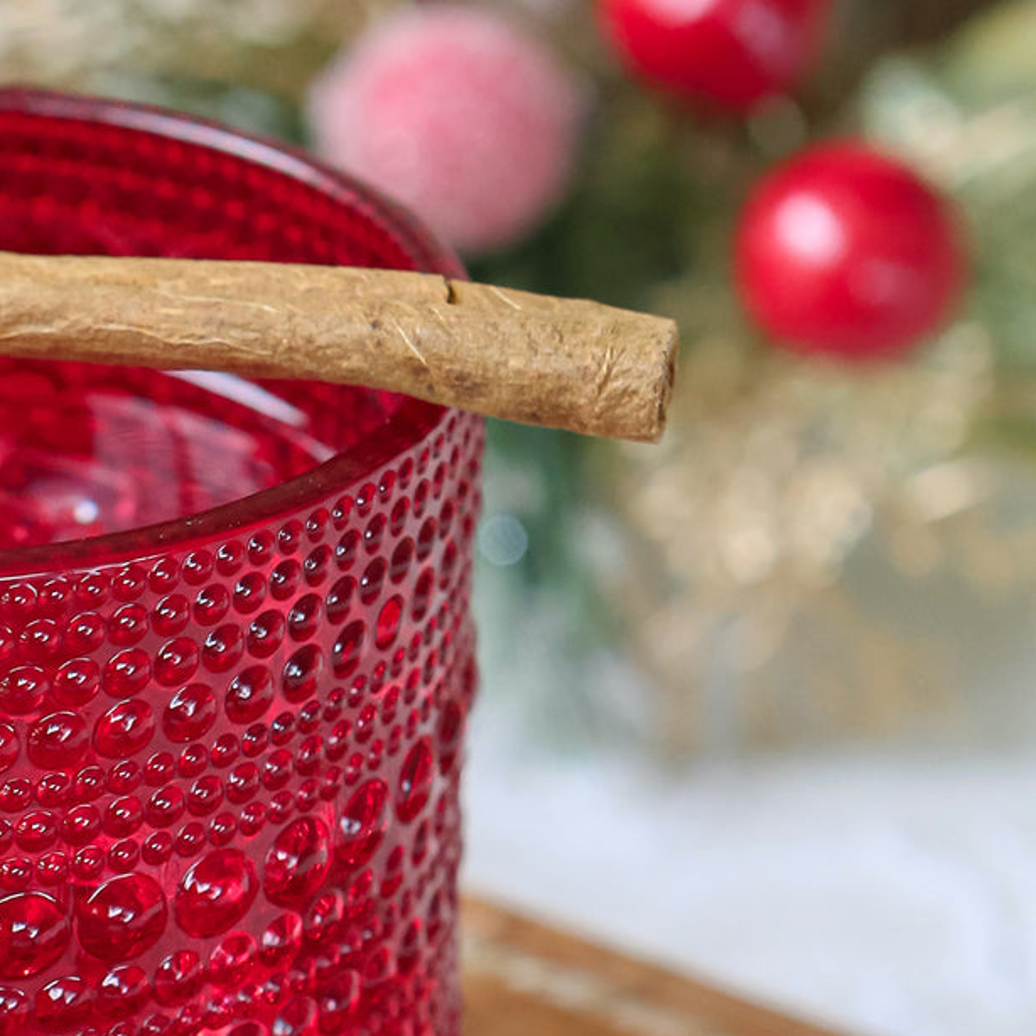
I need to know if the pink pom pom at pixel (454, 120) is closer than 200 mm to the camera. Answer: no
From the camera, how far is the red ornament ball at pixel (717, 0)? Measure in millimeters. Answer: 490 mm
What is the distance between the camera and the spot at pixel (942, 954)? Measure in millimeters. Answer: 501 mm
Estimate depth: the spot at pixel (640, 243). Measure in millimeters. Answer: 526 mm
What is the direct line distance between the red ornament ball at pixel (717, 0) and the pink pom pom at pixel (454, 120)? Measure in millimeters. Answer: 32 mm
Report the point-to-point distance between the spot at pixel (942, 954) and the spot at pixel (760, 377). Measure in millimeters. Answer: 68 mm
